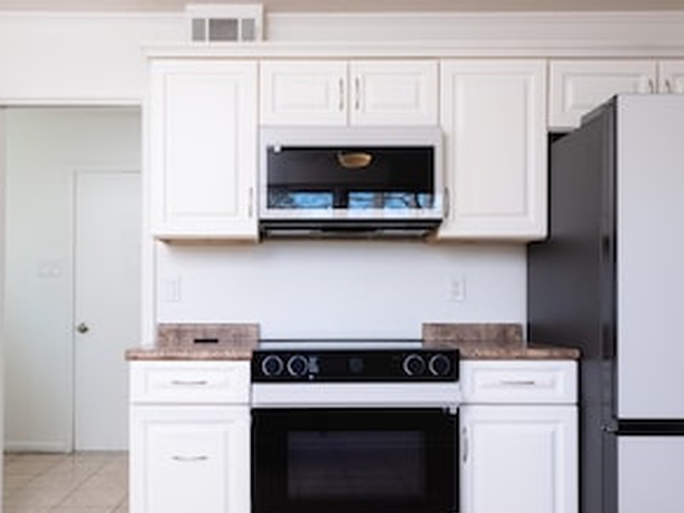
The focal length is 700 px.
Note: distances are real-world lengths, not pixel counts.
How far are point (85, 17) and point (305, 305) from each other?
5.63 feet

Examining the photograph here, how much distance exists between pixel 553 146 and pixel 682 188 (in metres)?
0.67

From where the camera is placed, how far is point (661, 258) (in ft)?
7.95

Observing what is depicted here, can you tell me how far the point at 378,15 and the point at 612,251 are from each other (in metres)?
1.68

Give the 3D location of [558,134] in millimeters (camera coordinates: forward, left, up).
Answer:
(3125, -907, 499)

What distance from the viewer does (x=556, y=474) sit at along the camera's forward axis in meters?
2.64

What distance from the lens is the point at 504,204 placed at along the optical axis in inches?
119

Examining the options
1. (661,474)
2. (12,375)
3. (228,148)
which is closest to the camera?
(661,474)

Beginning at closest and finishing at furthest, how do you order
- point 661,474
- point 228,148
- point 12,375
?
point 661,474, point 228,148, point 12,375

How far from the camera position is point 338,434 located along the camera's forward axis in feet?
8.29

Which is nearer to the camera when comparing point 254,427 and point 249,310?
point 254,427

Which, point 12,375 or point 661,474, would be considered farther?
point 12,375

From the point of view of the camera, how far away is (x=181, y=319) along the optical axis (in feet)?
10.5

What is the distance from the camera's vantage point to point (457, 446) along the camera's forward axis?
256 centimetres

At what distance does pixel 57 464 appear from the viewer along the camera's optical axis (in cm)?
445

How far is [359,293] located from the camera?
328cm

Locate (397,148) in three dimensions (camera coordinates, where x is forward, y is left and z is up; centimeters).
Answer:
(290, -21, 42)

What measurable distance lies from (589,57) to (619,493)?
1769 mm

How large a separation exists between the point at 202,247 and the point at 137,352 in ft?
2.67

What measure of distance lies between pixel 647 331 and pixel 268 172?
4.96ft

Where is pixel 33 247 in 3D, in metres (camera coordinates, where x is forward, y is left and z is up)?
(4.86, 2.19, 0.06)

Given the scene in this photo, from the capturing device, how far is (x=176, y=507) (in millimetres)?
2512

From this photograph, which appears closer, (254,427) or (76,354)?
(254,427)
